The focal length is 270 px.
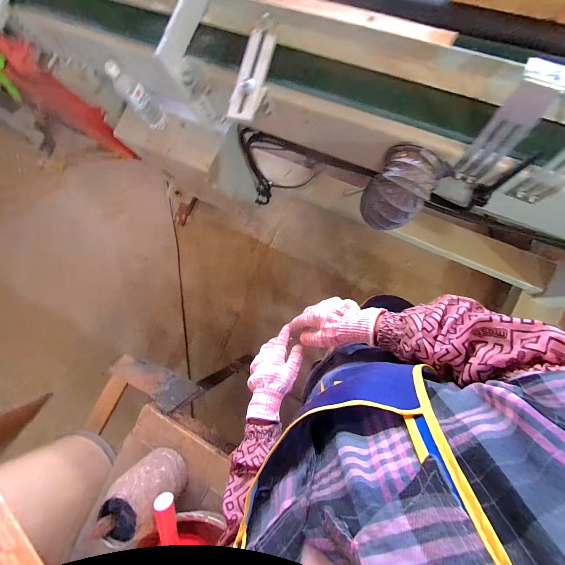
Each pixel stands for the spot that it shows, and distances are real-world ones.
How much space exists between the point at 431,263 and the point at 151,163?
1482mm

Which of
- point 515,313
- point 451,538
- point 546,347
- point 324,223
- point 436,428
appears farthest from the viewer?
point 324,223

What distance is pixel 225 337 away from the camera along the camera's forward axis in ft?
4.664

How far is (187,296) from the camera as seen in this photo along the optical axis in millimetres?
1484

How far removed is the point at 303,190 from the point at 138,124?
0.690 m

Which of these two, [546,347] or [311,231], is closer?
[546,347]

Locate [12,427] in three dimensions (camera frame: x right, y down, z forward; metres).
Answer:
(-0.714, 0.385, 0.710)

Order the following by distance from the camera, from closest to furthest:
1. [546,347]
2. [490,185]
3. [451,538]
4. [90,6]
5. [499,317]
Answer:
1. [451,538]
2. [546,347]
3. [499,317]
4. [490,185]
5. [90,6]

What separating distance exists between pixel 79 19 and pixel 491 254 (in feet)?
5.246

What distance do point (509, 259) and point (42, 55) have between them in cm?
179.2

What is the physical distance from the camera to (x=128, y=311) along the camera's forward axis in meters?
1.492

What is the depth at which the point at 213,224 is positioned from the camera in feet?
4.827

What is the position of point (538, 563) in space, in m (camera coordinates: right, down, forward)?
(0.116, 0.127, 0.121)

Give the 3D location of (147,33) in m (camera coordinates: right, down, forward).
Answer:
(-0.372, -0.684, 0.738)

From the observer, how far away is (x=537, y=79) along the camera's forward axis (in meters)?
0.345

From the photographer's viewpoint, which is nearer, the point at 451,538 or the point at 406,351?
the point at 451,538

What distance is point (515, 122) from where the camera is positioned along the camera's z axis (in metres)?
0.392

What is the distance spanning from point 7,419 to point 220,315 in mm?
867

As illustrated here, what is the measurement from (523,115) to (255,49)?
0.481 metres

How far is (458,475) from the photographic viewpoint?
0.510 feet

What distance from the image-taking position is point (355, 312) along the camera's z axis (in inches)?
16.86

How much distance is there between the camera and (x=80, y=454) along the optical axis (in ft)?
2.364

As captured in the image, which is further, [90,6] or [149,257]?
[149,257]
